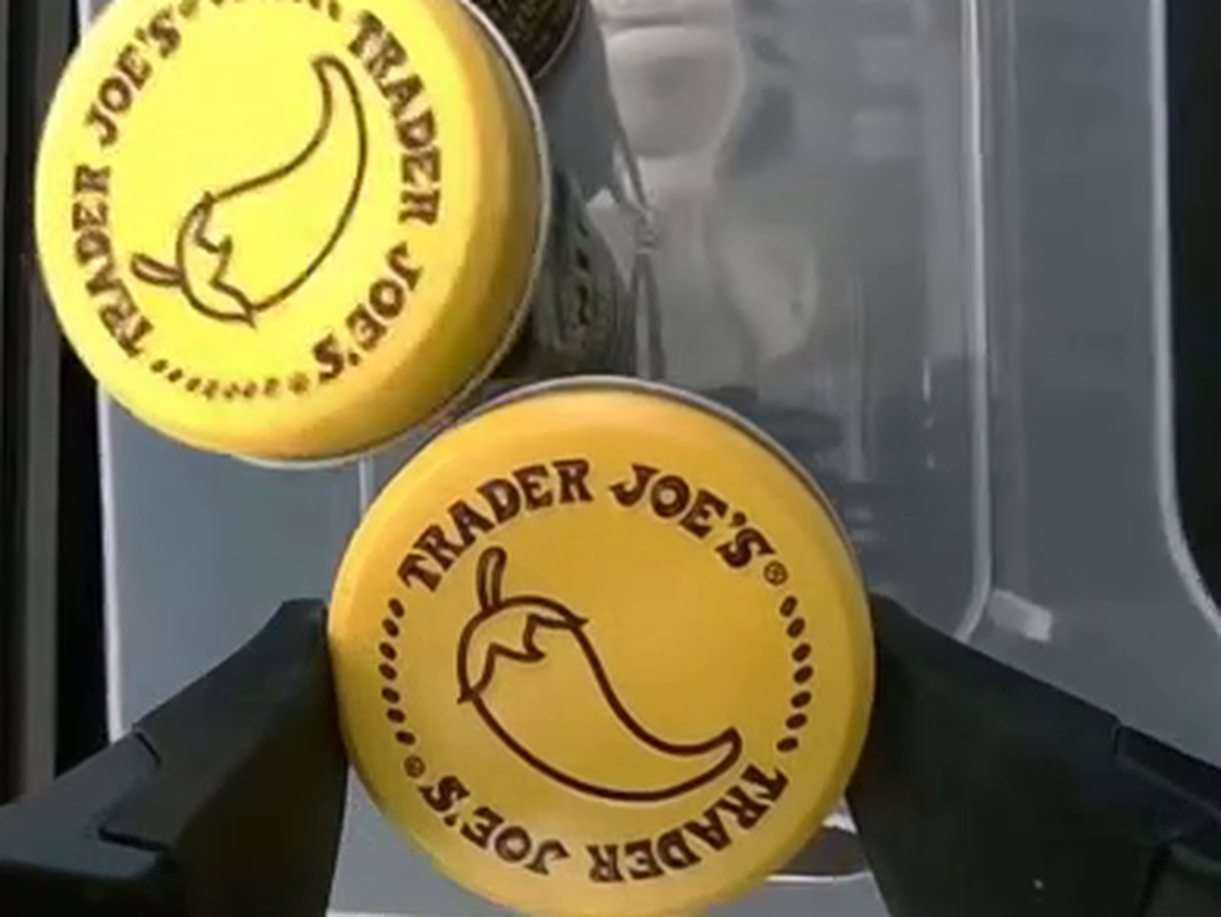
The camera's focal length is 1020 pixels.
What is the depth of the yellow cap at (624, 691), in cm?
8.4
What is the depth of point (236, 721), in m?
0.075
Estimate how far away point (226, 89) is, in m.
0.079
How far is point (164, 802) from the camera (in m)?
0.063
